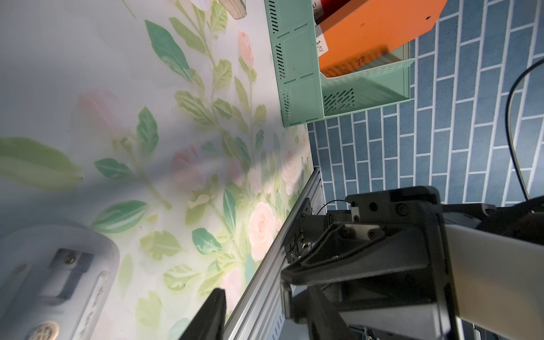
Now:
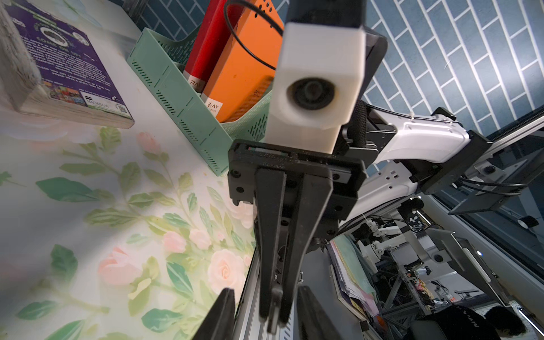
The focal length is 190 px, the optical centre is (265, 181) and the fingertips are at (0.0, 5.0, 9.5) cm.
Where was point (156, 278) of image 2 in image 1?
[213, 199]
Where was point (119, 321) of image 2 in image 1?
[175, 223]
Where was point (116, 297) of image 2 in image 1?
[179, 198]
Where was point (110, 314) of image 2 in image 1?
[170, 212]
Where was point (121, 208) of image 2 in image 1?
[207, 106]
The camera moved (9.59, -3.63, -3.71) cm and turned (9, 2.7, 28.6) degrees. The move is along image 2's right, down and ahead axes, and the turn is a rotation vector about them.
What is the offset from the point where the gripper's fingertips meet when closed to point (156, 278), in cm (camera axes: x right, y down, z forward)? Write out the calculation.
Same point in image 1: (213, 199)
Lens distortion: small
Corrected for the turn = (213, 199) rotated by (-9, -2.7, -28.6) degrees = (225, 256)
Parallax in x = 225 - 156 = 69 px
Pixels from centre = 225 - 265 = -40 px
Depth = (focal length * move right - pixels from centre * move ahead) / parallax = (190 * 9.59 - (-40) * (-3.71)) / 69 = (1822.1 - 148.4) / 69 = 1673.7 / 69 = 24.3 cm
Right of the camera ≈ -14.0 cm
Down from the camera ≈ 11.5 cm
From the fingertips = (right, down, depth) - fingertips = (-14.0, 11.5, 24.3) - (0.0, 5.0, 9.5) = (-14.0, 6.5, 14.8) cm
Would closing now pinch that exact spot? no
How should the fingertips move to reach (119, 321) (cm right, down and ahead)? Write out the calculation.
Same point in image 1: (175, 223)
Lens distortion: small
Corrected for the turn = (175, 223) rotated by (-9, -2.7, -28.6) degrees = (200, 301)
Parallax in x = 200 - 119 = 81 px
Pixels from centre = 200 - 265 = -65 px
Depth = (focal length * move right - pixels from centre * move ahead) / parallax = (190 * 9.59 - (-65) * (-3.71)) / 81 = (1822.1 - 241.15) / 81 = 1580.95 / 81 = 19.5 cm
Right of the camera ≈ -15.1 cm
Down from the camera ≈ 13.3 cm
From the fingertips = (right, down, depth) - fingertips = (-15.1, 13.3, 19.5) - (0.0, 5.0, 9.5) = (-15.1, 8.3, 10.0) cm
Would closing now pinch that exact spot? no
